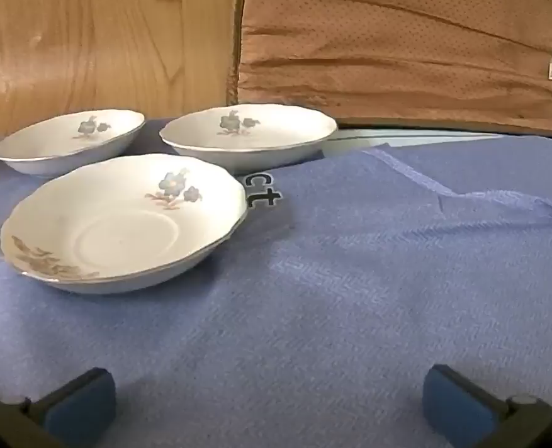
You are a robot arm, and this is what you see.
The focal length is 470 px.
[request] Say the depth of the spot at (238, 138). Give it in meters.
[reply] approx. 0.336m
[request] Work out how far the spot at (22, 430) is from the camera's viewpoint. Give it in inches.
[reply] approx. 2.8in
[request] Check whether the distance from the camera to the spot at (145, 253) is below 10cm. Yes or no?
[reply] no
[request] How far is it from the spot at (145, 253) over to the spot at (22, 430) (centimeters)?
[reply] approx. 14.5cm
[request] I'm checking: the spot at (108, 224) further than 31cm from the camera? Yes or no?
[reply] no
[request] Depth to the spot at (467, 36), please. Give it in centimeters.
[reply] approx. 40.8cm
